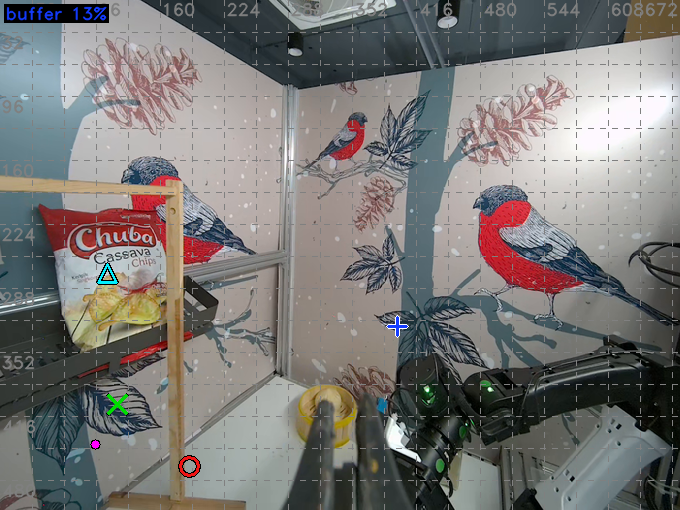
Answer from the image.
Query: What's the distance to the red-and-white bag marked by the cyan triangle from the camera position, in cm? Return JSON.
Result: {"answer_cm": 48.7}
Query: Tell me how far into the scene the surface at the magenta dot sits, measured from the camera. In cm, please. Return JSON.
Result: {"answer_cm": 59.8}
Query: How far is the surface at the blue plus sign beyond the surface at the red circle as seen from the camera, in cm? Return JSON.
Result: {"answer_cm": 21.4}
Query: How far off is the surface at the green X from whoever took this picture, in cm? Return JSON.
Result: {"answer_cm": 63.3}
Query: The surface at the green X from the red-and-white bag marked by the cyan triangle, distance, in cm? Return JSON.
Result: {"answer_cm": 32.8}
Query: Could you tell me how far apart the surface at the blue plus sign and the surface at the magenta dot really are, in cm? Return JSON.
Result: {"answer_cm": 76.4}
